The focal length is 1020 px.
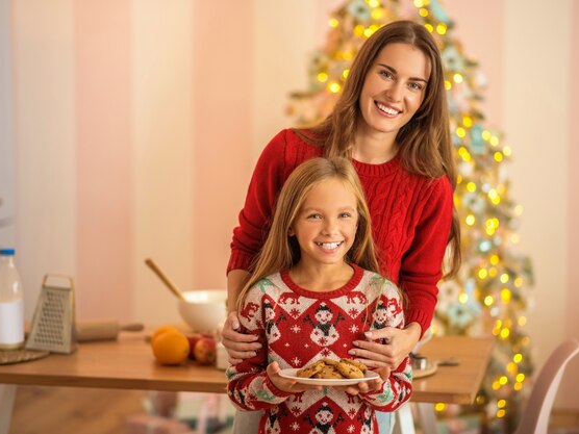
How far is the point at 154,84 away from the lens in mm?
4941

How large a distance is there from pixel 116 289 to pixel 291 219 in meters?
3.39

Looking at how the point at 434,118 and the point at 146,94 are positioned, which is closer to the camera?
the point at 434,118

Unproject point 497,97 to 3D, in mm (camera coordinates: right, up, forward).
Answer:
(937, 540, 4595)

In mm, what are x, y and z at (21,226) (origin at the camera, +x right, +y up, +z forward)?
(-1343, -47, 5129)

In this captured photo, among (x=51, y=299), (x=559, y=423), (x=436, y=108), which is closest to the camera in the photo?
(x=436, y=108)

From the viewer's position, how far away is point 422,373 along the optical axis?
2.39 m

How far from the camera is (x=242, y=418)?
2.05m

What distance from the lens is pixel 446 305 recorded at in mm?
3962

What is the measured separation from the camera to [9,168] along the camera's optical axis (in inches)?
182

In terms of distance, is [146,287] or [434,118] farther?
[146,287]

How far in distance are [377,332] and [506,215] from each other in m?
2.28

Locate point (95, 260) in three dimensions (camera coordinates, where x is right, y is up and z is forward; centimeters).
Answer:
(-97, -22, 511)

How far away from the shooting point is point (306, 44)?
4757 millimetres

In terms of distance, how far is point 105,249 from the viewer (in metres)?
5.09

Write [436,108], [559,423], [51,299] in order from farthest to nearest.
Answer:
[559,423] > [51,299] > [436,108]

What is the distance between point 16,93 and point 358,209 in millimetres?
3546

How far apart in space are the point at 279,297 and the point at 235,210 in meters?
3.13

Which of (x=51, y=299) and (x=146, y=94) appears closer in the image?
(x=51, y=299)

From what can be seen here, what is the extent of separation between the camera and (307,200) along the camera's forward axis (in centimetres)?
184

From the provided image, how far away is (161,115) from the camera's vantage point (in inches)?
195

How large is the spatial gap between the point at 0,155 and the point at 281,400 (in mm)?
3113

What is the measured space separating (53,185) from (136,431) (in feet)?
5.07
